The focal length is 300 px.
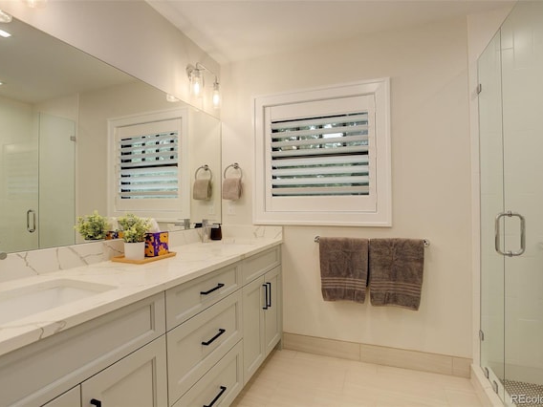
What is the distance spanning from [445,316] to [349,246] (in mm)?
799

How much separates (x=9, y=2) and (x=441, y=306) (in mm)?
2864

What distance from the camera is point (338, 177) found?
2335 millimetres

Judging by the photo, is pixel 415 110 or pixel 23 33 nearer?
pixel 23 33

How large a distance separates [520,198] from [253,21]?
198cm

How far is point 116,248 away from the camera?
65.0 inches

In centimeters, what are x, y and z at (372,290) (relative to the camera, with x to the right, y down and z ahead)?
(72, 63, 219)

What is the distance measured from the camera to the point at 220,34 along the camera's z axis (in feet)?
7.37

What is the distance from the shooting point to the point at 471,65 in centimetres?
206

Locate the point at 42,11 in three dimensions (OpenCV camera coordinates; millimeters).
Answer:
(-1009, -845, 1318)

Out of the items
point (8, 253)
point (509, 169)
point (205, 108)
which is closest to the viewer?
point (8, 253)

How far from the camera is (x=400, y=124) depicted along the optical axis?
2.21 m

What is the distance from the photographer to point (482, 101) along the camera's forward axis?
6.51ft

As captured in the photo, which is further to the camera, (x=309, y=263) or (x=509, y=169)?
(x=309, y=263)

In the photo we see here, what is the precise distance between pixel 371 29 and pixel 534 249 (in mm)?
1779

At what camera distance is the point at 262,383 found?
6.58ft

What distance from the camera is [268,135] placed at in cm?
254

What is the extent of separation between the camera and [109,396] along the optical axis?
0.93 metres

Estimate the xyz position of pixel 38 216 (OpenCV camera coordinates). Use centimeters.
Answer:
(-100, 5, 128)

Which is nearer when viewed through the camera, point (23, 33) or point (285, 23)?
point (23, 33)

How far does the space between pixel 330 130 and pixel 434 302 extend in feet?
4.77

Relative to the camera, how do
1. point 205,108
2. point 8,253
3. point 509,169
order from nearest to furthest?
point 8,253 → point 509,169 → point 205,108

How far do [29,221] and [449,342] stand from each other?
2564 mm
